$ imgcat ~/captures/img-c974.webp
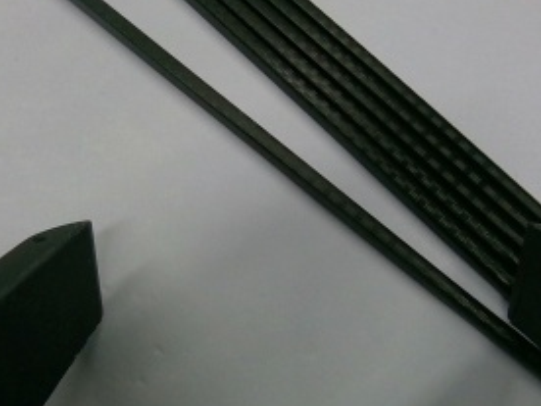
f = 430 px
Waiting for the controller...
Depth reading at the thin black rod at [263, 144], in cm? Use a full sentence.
The range from the camera to the thin black rod at [263, 144] is 11.6 centimetres.
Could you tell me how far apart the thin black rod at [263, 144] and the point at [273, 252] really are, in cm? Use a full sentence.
The Euclidean distance from the thin black rod at [263, 144] to the point at [273, 252] measures 3.0 centimetres.
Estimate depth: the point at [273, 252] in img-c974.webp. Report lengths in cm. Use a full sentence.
The camera's distance to the point at [273, 252] in img-c974.webp comes out to 10.4 centimetres.
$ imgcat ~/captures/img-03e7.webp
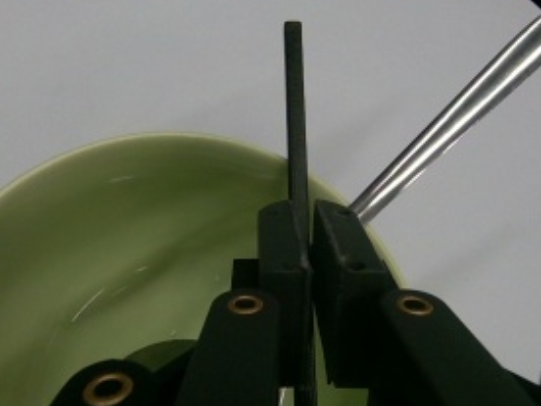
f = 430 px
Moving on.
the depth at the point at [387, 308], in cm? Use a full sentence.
The z-distance from the camera to the point at [387, 308] is 7.1 centimetres.
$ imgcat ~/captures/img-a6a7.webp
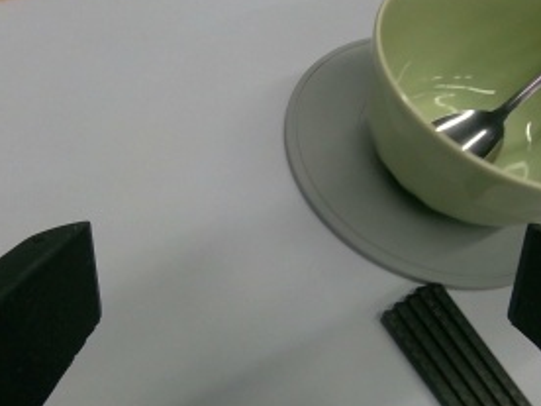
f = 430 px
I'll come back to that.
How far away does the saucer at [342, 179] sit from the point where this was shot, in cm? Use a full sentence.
The depth at the saucer at [342, 179] is 20.8 centimetres.
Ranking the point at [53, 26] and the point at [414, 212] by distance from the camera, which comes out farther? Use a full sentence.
Of the pair the point at [53, 26] and the point at [414, 212], the one farther out is the point at [53, 26].
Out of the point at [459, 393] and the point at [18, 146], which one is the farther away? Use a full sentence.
Between the point at [18, 146] and the point at [459, 393], the one that lies farther from the camera is the point at [18, 146].
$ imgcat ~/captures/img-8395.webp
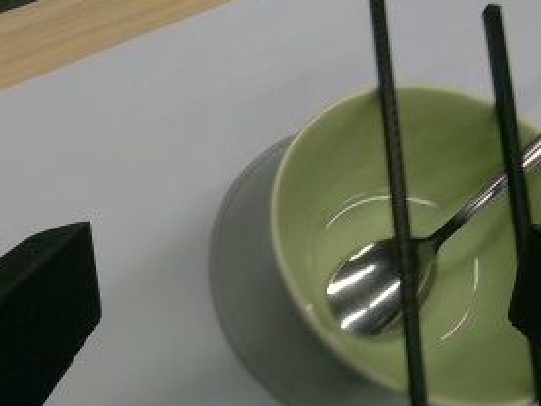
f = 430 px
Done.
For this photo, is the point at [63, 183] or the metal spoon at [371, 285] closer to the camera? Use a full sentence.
Looking at the point at [63, 183] and the metal spoon at [371, 285], the camera sits closer to the metal spoon at [371, 285].
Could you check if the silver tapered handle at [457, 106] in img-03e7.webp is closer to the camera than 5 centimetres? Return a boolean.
False
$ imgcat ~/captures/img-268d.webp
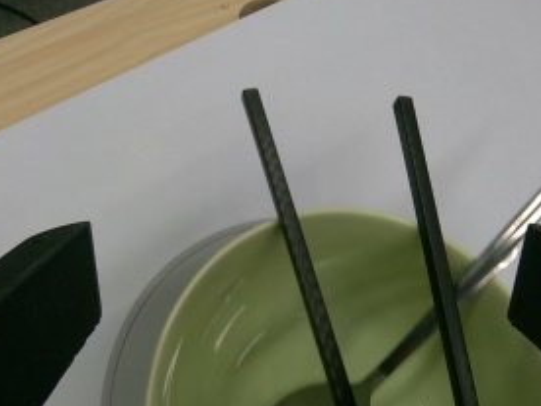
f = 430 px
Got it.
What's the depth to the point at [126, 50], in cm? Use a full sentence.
Along the camera's viewing axis, the point at [126, 50] is 29.5 centimetres out.
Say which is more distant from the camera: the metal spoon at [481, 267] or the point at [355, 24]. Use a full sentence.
Given the metal spoon at [481, 267] and the point at [355, 24], the farther one from the lens is the point at [355, 24].
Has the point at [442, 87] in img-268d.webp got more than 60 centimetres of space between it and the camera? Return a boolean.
False
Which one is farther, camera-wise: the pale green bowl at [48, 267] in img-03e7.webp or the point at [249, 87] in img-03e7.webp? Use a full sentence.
Between the pale green bowl at [48, 267] in img-03e7.webp and the point at [249, 87] in img-03e7.webp, the one lying at greater depth is the point at [249, 87] in img-03e7.webp.
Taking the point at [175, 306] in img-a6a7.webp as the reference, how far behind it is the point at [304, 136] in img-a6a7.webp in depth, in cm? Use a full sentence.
The depth of the point at [304, 136] in img-a6a7.webp exceeds that of the point at [175, 306] in img-a6a7.webp by 4.4 centimetres.
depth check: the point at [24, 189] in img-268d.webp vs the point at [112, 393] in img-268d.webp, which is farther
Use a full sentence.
Of the point at [24, 189] in img-268d.webp and the point at [112, 393] in img-268d.webp, the one sitting further away is the point at [24, 189] in img-268d.webp.
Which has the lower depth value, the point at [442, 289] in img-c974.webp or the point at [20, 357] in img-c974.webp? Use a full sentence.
The nearer to the camera, of the point at [442, 289] in img-c974.webp and the point at [20, 357] in img-c974.webp, is the point at [20, 357] in img-c974.webp.
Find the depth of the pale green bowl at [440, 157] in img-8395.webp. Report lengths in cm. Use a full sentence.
The estimated depth of the pale green bowl at [440, 157] in img-8395.webp from the camera is 19.8 centimetres.
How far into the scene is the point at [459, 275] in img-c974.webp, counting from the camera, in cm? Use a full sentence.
The camera is separated from the point at [459, 275] in img-c974.webp by 10.3 centimetres.
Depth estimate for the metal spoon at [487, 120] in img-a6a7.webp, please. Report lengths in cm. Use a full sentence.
The metal spoon at [487, 120] in img-a6a7.webp is at a depth of 19.6 centimetres.
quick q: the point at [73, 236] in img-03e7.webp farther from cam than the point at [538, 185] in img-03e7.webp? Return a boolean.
False
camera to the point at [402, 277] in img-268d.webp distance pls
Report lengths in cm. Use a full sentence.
Relative to the camera, the point at [402, 277] in img-268d.webp sits at a depth of 16.5 centimetres.
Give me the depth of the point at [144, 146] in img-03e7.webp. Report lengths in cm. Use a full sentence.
Judging by eye, the point at [144, 146] in img-03e7.webp is 12.0 centimetres from the camera.
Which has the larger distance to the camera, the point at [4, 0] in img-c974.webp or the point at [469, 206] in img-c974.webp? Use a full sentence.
Between the point at [4, 0] in img-c974.webp and the point at [469, 206] in img-c974.webp, the one lying at greater depth is the point at [4, 0] in img-c974.webp.
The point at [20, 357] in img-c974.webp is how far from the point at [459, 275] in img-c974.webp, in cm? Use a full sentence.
Going straight from the point at [459, 275] in img-c974.webp to the point at [20, 357] in img-c974.webp covers 9.3 centimetres.
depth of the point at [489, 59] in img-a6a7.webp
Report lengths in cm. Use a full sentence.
The distance between the lens and the point at [489, 59] in img-a6a7.webp is 22.1 centimetres.
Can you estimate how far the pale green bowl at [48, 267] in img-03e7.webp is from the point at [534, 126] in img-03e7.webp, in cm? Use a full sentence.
Measured point to point, the point at [534, 126] in img-03e7.webp and the pale green bowl at [48, 267] in img-03e7.webp are 30.1 centimetres apart.
